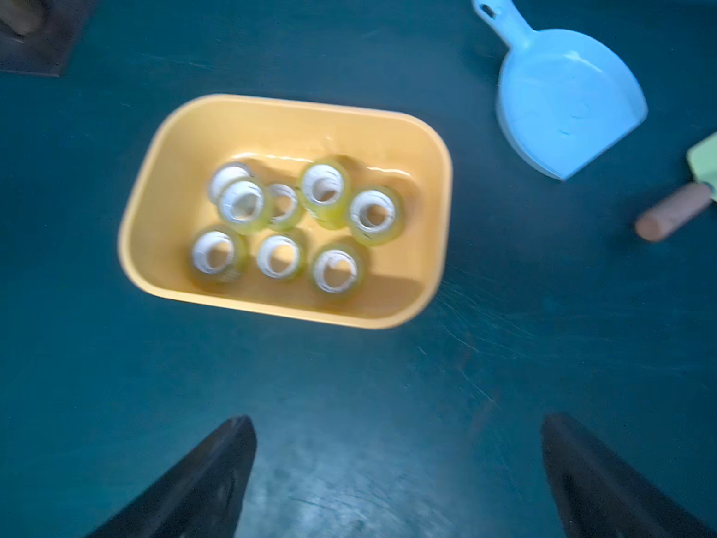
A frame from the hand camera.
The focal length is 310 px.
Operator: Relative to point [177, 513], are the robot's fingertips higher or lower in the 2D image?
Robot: higher
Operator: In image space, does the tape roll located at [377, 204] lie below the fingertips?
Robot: no
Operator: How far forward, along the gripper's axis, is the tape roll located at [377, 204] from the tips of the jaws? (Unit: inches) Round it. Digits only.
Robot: 9
